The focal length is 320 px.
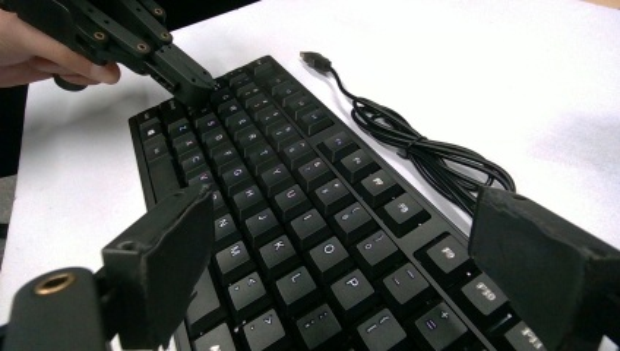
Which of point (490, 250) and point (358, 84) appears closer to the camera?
point (490, 250)

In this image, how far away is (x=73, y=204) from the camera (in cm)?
21.6

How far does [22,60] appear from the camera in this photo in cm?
21.3

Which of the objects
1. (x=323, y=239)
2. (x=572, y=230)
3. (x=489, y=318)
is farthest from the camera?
(x=323, y=239)

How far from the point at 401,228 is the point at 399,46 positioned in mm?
207

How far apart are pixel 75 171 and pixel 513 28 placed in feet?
1.256

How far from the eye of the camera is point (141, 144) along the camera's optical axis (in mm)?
226

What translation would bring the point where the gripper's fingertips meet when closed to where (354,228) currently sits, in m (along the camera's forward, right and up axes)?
(0.034, 0.012, -0.018)

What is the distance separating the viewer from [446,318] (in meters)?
0.115

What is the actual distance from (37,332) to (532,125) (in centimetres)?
24.5

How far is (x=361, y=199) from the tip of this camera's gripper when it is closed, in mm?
51

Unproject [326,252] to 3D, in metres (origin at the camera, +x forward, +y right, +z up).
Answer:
(0.141, 0.008, -0.034)

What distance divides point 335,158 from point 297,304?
0.083 metres

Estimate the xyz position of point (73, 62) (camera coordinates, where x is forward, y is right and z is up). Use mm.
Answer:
(207, -155, 75)

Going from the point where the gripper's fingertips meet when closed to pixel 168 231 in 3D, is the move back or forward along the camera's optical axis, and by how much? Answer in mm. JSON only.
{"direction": "back", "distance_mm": 45}

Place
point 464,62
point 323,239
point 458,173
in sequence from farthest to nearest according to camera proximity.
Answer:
point 464,62
point 458,173
point 323,239

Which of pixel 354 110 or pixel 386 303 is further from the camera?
pixel 354 110

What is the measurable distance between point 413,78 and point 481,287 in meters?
0.181

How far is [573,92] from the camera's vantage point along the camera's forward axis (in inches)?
8.46

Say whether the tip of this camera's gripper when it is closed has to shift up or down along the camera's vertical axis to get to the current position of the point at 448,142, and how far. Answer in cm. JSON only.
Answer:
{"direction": "up", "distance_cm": 2.8}

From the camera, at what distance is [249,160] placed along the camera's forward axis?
19.2 cm

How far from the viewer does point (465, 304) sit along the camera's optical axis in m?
0.118

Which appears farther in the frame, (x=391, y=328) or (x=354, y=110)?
(x=354, y=110)

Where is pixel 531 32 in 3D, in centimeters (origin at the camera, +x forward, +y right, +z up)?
(27.1, 19.1, 12.3)

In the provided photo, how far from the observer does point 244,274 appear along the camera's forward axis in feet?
0.476

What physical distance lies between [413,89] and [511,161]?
3.59 inches

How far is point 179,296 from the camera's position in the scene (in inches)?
2.83
